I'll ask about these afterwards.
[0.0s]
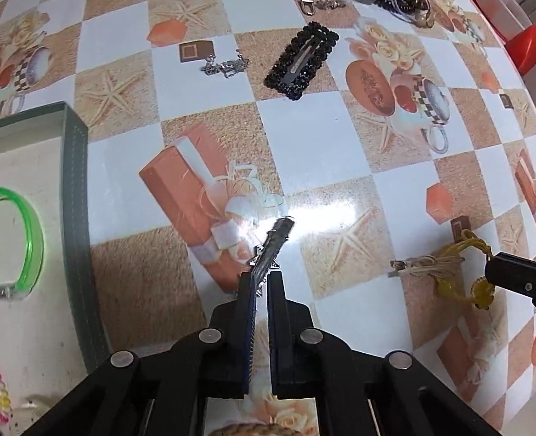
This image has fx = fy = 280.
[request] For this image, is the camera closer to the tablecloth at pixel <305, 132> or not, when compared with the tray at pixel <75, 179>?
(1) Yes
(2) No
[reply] (2) No
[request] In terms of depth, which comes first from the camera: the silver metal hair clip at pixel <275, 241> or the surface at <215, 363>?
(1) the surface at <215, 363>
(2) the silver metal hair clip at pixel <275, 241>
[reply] (1) the surface at <215, 363>
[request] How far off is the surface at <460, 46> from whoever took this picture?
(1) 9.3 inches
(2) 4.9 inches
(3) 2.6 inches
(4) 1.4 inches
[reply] (1) 9.3 inches
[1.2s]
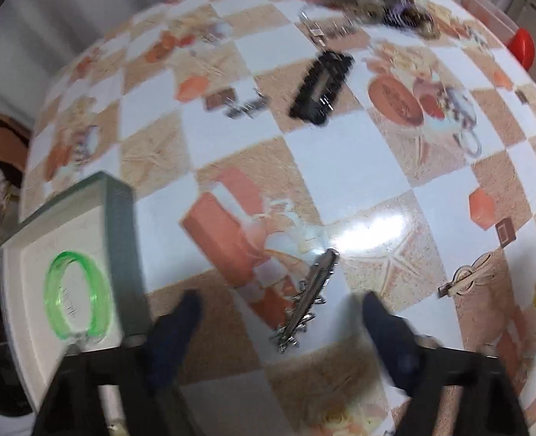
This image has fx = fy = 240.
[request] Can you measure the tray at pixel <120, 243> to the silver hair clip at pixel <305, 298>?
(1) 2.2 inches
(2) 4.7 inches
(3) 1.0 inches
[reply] (2) 4.7 inches
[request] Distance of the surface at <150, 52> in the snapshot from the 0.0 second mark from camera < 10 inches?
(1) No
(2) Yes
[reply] (2) Yes
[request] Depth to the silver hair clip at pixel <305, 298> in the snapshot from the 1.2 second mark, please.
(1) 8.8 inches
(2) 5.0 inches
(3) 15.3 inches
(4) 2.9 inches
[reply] (2) 5.0 inches
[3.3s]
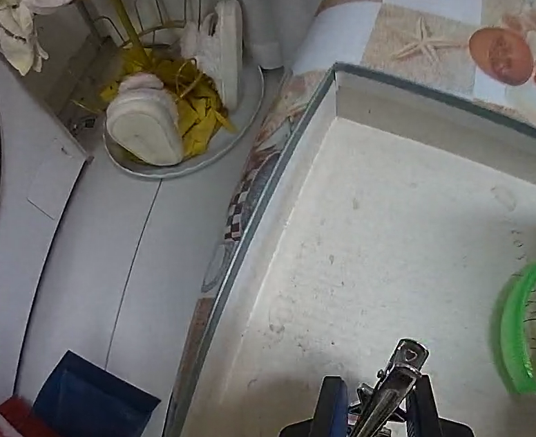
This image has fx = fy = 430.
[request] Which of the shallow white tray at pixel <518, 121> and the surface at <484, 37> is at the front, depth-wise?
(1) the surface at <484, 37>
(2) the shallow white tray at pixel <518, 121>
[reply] (2) the shallow white tray at pixel <518, 121>
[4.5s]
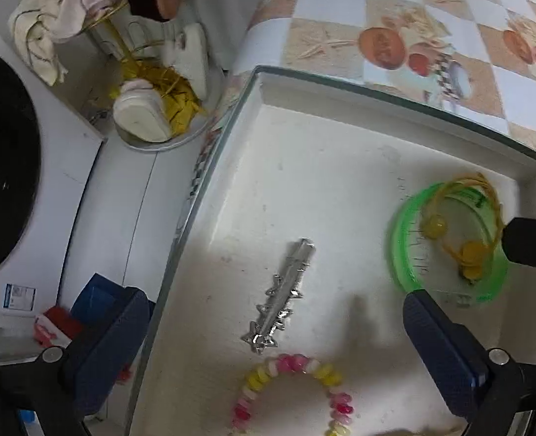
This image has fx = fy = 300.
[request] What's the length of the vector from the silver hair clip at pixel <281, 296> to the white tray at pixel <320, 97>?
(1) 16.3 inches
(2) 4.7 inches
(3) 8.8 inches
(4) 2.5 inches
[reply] (2) 4.7 inches
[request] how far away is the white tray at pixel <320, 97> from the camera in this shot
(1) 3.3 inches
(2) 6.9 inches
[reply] (2) 6.9 inches
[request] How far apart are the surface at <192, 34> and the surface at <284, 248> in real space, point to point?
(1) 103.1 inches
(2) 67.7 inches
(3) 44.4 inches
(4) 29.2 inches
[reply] (4) 29.2 inches
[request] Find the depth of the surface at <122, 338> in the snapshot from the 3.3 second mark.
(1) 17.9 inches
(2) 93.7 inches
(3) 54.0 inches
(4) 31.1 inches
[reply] (4) 31.1 inches
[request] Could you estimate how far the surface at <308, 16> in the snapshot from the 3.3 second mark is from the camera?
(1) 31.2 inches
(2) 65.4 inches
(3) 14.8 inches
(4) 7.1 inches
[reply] (1) 31.2 inches
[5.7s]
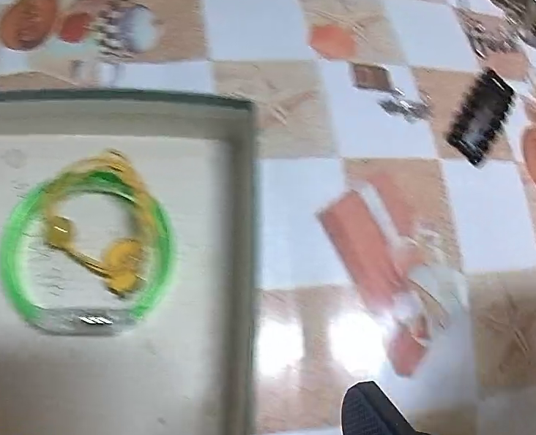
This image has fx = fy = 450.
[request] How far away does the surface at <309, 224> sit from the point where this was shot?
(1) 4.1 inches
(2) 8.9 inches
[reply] (2) 8.9 inches
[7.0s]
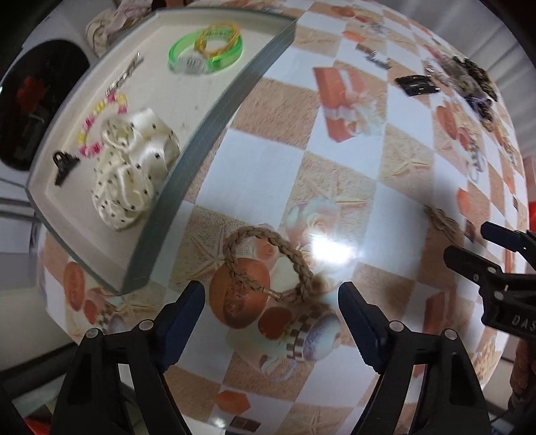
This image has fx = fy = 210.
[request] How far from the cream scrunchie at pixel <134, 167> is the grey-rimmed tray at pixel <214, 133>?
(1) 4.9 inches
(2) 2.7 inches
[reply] (2) 2.7 inches
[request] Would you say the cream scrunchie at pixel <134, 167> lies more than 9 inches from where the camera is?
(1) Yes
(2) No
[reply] (2) No
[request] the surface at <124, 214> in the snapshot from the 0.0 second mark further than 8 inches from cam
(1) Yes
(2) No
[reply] (2) No
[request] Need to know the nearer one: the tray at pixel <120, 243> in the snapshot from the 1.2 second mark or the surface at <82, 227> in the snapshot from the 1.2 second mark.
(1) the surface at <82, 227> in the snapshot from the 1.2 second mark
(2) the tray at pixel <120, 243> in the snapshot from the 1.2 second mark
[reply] (2) the tray at pixel <120, 243> in the snapshot from the 1.2 second mark
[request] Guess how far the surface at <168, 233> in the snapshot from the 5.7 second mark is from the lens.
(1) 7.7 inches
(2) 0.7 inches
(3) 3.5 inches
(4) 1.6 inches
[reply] (1) 7.7 inches
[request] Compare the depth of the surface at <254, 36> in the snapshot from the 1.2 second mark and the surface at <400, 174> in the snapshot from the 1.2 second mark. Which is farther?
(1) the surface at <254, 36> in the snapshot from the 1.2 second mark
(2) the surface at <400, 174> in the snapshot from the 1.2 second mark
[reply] (1) the surface at <254, 36> in the snapshot from the 1.2 second mark
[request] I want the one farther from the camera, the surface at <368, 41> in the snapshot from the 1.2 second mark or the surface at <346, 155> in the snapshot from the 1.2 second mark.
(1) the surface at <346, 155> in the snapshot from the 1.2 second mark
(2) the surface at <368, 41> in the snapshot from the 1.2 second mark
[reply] (2) the surface at <368, 41> in the snapshot from the 1.2 second mark
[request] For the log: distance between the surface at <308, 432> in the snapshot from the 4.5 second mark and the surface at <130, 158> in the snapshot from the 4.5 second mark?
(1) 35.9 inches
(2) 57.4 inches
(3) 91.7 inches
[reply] (1) 35.9 inches
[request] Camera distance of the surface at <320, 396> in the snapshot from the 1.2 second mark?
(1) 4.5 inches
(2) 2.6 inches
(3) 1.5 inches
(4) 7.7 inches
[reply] (1) 4.5 inches
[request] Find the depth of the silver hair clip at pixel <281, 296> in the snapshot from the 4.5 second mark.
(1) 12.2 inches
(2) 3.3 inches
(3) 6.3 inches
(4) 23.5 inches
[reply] (3) 6.3 inches
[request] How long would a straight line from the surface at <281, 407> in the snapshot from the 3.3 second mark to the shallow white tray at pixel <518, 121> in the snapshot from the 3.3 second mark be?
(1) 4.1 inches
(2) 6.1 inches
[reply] (2) 6.1 inches
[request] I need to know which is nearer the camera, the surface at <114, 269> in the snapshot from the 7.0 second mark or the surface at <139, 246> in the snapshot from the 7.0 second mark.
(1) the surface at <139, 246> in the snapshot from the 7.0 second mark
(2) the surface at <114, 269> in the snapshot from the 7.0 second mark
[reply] (1) the surface at <139, 246> in the snapshot from the 7.0 second mark
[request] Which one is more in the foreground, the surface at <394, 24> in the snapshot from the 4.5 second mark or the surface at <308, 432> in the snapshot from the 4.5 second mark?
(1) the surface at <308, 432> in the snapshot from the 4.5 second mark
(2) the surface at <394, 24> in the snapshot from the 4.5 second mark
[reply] (1) the surface at <308, 432> in the snapshot from the 4.5 second mark
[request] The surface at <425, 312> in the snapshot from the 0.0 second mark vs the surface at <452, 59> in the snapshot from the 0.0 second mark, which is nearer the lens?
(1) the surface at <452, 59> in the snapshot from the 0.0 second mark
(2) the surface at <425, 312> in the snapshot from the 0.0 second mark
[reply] (2) the surface at <425, 312> in the snapshot from the 0.0 second mark
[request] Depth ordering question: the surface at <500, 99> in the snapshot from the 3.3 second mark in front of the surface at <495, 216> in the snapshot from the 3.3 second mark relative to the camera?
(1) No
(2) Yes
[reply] (1) No
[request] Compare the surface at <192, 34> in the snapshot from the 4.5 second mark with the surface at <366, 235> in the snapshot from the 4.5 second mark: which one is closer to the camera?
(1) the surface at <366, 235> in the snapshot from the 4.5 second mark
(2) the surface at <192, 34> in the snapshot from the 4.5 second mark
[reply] (1) the surface at <366, 235> in the snapshot from the 4.5 second mark
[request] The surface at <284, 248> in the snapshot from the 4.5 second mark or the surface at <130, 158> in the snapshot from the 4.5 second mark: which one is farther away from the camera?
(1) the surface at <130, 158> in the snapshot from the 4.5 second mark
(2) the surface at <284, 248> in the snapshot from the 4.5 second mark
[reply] (1) the surface at <130, 158> in the snapshot from the 4.5 second mark
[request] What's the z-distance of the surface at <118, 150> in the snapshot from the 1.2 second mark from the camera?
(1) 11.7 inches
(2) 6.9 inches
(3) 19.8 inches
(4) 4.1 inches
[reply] (2) 6.9 inches
